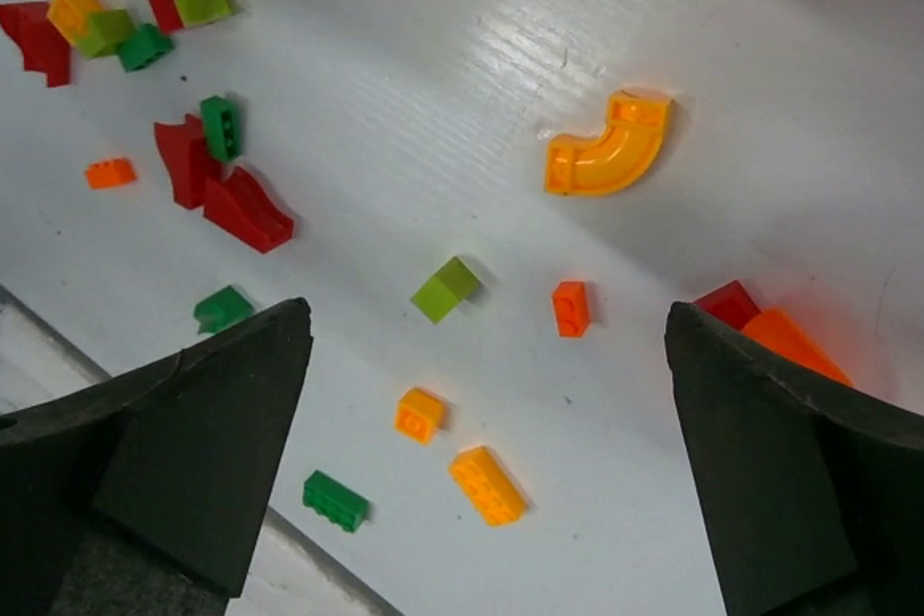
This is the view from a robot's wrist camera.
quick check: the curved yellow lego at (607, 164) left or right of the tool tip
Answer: right
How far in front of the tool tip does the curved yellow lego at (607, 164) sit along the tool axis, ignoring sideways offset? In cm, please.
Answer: 4.9
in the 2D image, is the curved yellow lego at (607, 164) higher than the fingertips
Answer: yes
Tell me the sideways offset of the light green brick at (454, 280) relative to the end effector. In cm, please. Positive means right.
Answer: -1.3
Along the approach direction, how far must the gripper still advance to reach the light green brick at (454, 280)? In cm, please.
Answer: 4.5
